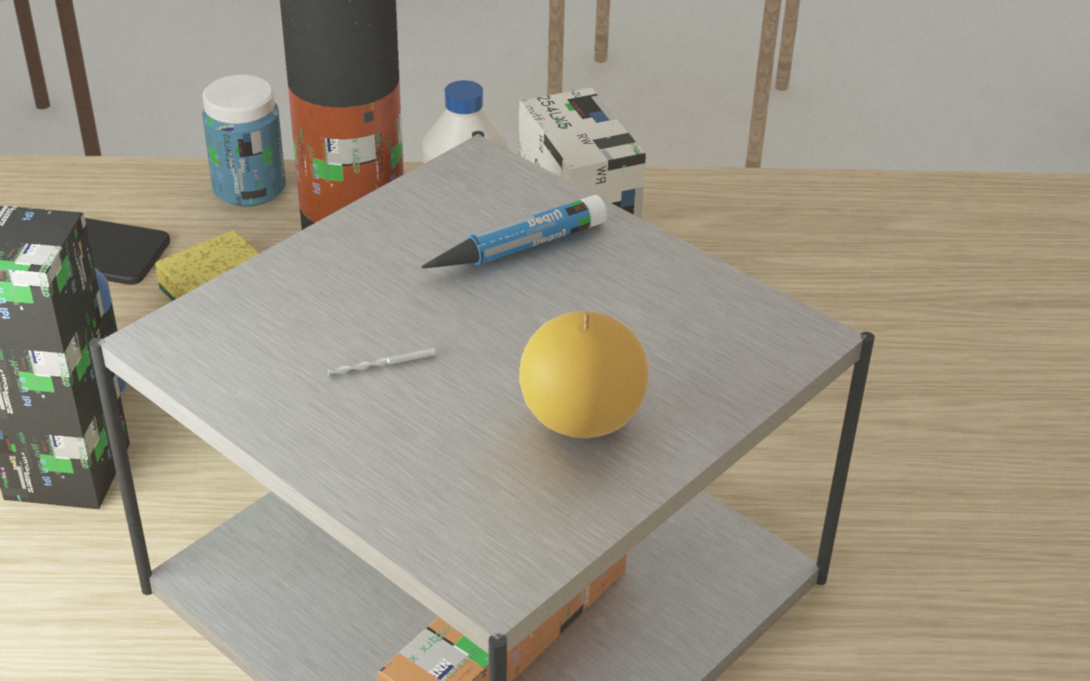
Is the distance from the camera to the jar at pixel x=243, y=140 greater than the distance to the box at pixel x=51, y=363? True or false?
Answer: true
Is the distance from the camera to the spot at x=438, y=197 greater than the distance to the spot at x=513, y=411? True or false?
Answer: true
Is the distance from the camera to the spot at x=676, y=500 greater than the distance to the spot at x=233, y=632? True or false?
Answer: false
